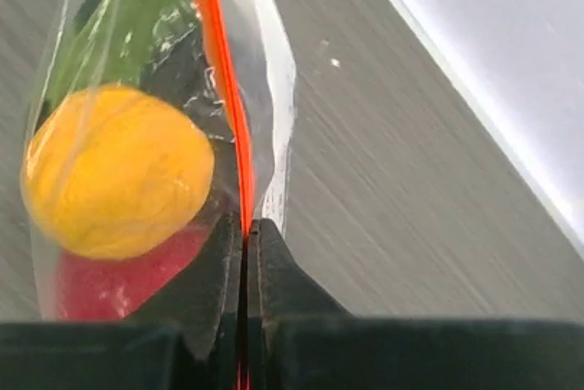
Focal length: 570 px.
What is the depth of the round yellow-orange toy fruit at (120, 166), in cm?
18.7
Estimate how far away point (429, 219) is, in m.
0.51
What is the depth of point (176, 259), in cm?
17.7
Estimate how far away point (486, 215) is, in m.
0.56
